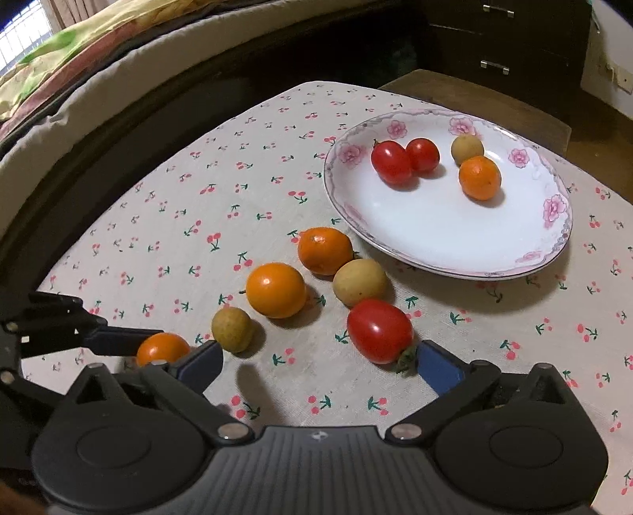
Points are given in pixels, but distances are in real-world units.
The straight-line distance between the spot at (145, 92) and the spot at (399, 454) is 43.6cm.
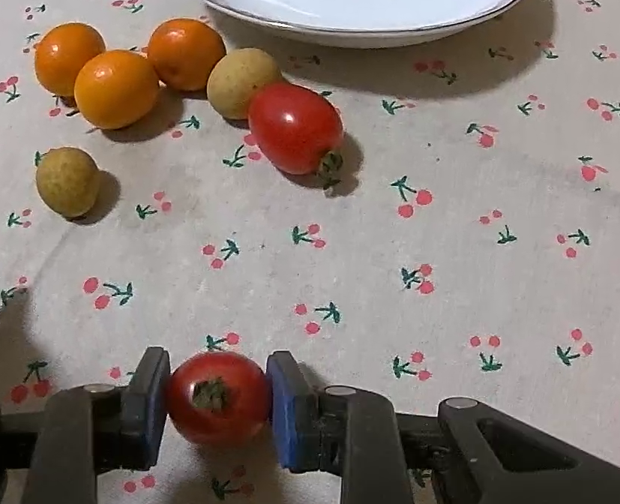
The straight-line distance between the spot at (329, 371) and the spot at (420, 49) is 15.3cm.
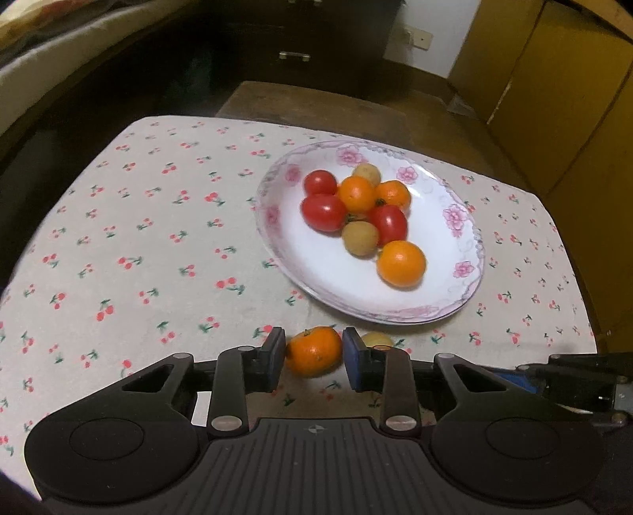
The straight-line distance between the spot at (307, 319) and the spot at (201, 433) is 14.2cm.
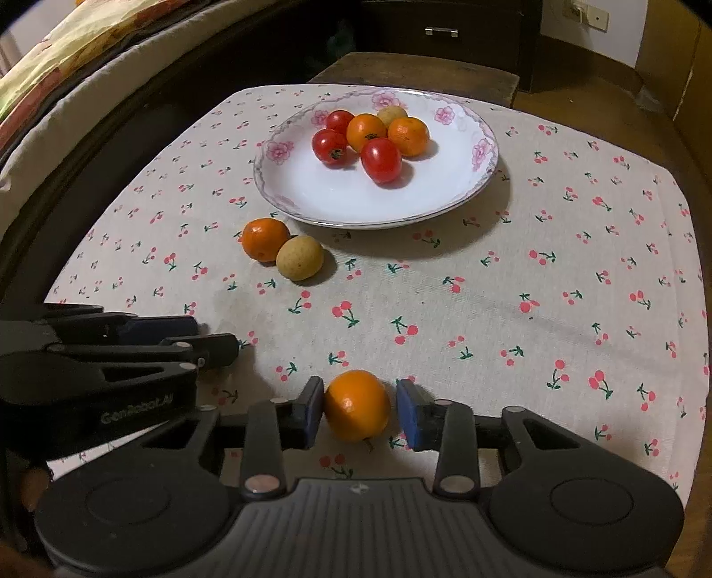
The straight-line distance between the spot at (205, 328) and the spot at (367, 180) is 16.3cm.
